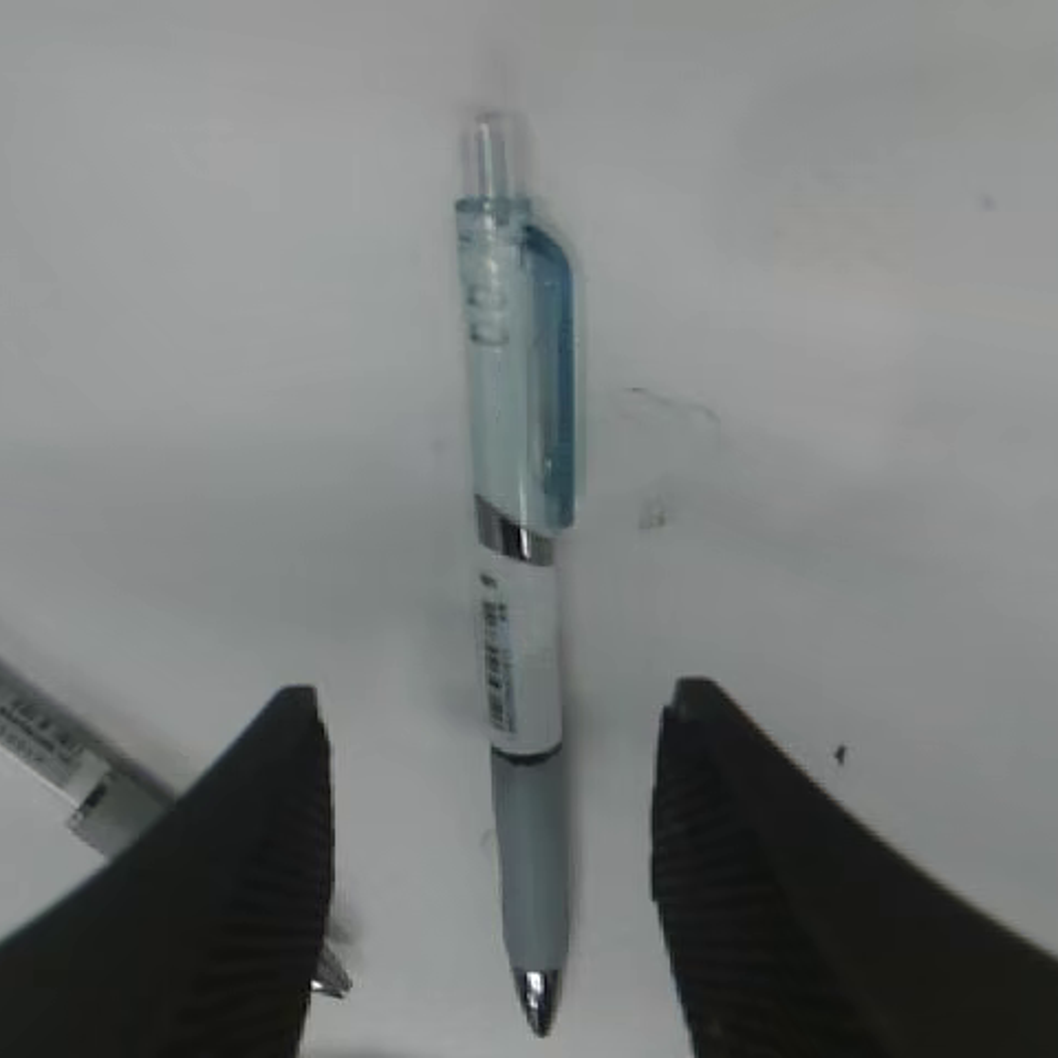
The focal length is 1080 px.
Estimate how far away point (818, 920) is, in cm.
7.4
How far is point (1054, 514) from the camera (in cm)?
16.0
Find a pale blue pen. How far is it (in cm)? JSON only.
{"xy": [519, 285], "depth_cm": 15.0}
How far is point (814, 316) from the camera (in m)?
0.155
